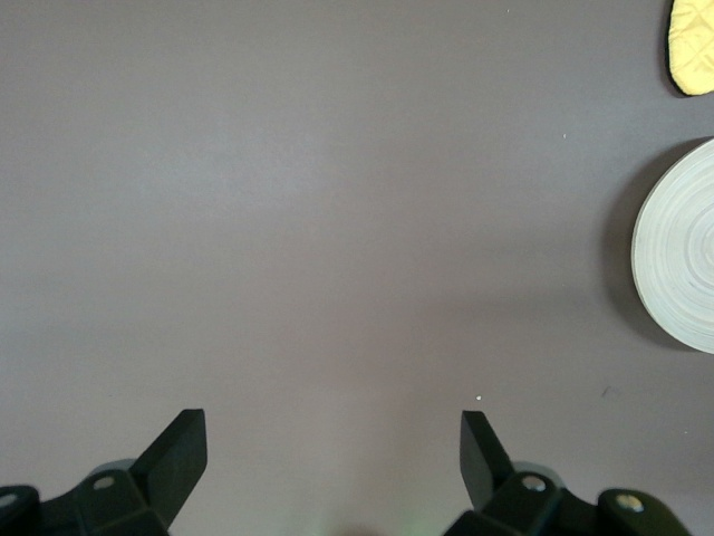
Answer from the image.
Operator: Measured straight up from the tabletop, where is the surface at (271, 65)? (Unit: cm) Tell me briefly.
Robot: Its height is 0.0 centimeters.
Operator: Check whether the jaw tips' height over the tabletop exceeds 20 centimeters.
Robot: Yes
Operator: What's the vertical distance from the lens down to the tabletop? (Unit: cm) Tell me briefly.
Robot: The camera is at 61.9 centimeters.
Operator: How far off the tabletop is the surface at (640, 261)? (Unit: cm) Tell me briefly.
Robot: It's 3.7 centimeters up.
